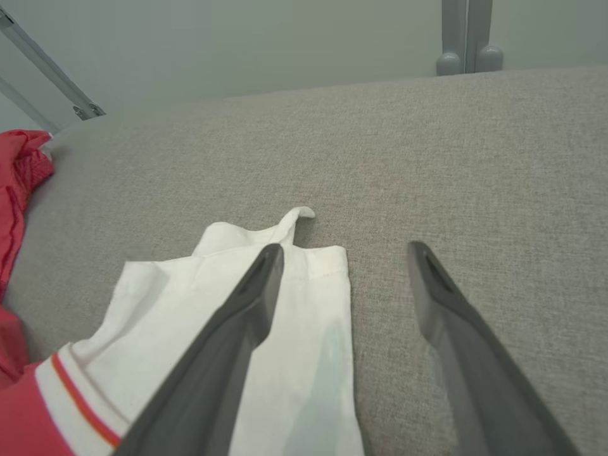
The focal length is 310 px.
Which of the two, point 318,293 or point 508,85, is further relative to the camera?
point 508,85

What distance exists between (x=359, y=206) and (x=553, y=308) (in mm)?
116

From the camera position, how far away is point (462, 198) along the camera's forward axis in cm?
18.0

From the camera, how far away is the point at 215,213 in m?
0.244

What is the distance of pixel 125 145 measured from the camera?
38.3cm

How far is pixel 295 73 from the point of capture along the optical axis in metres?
0.632

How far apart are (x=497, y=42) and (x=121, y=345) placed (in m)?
0.618

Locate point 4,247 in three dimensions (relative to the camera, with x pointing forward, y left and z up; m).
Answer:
(0.322, 0.293, -0.019)

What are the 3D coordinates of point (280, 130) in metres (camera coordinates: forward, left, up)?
(0.291, 0.021, 0.089)

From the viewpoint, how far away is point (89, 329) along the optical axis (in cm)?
22.4

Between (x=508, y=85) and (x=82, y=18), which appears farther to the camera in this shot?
(x=82, y=18)

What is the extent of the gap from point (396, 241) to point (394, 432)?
93mm

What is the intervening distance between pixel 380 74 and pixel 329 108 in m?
0.351

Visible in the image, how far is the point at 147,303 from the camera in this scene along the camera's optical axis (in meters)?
0.161

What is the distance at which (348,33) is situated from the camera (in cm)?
53.3

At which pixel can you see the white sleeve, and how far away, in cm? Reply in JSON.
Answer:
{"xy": [180, 304], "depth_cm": 15.8}

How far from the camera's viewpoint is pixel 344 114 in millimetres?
277

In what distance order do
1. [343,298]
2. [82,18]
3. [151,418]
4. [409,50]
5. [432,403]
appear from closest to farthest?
[151,418] → [432,403] → [343,298] → [409,50] → [82,18]
